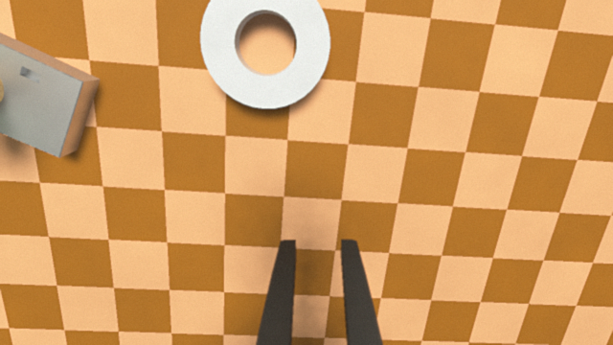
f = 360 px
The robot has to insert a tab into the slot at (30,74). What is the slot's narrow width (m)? 0.005
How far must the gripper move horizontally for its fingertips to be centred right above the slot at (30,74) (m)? 0.153
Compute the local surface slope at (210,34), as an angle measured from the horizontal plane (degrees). 0
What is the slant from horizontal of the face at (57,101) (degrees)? 0
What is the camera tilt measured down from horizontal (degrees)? 71
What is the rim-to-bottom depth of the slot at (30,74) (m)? 0.005
